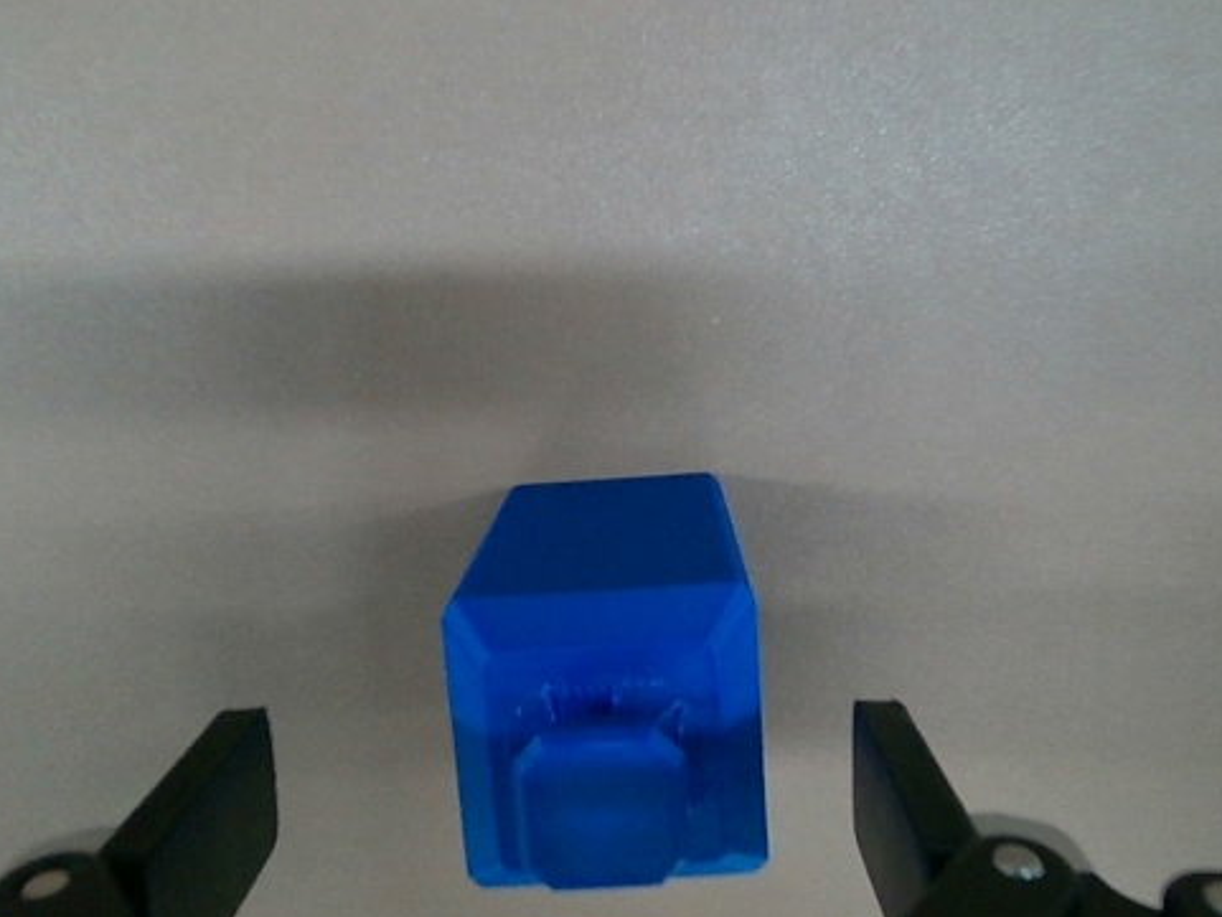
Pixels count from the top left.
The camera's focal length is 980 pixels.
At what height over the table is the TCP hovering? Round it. ~5 cm
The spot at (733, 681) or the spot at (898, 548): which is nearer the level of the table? the spot at (898, 548)
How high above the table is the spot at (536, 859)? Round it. ~7 cm
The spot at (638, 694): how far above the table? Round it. ~7 cm
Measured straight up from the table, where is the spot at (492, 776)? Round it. ~7 cm
